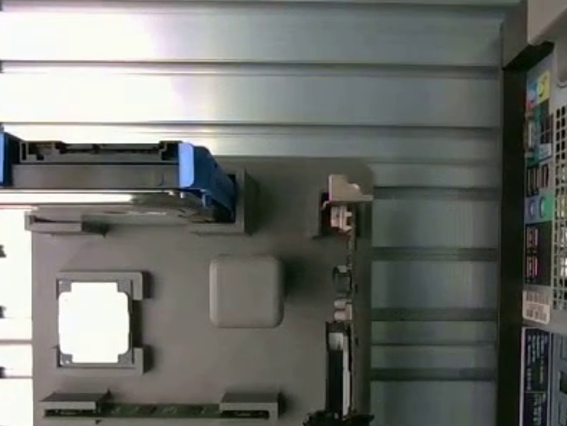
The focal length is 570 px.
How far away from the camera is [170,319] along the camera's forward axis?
362 mm

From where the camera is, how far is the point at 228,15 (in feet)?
1.25

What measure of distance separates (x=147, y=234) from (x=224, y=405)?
0.12 m

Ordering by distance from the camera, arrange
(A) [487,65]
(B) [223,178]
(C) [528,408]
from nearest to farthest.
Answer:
(B) [223,178] → (C) [528,408] → (A) [487,65]

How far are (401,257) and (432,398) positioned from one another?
9.5cm

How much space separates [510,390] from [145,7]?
0.34m

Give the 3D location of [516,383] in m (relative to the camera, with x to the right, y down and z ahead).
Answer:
(0.147, 0.108, 0.342)

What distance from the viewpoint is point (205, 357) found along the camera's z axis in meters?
0.36

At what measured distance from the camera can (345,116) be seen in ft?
1.23

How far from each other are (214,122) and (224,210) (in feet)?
0.29

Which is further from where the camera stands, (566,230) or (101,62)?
(101,62)

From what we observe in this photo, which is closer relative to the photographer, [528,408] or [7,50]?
[528,408]

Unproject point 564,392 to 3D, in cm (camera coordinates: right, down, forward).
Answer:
(17.2, 10.9, 32.7)

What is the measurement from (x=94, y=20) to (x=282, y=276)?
0.827ft

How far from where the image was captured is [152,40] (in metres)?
0.38

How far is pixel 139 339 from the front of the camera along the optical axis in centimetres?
36.2

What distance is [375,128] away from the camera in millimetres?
372

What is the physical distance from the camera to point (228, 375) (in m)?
0.36

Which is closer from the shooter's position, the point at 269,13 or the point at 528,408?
the point at 528,408

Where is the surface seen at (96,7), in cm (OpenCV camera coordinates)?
(-12.1, -13.3, 38.7)

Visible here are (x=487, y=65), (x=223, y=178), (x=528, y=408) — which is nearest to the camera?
(x=223, y=178)

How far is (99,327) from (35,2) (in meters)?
0.22

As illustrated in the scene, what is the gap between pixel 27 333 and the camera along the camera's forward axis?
1.222 ft
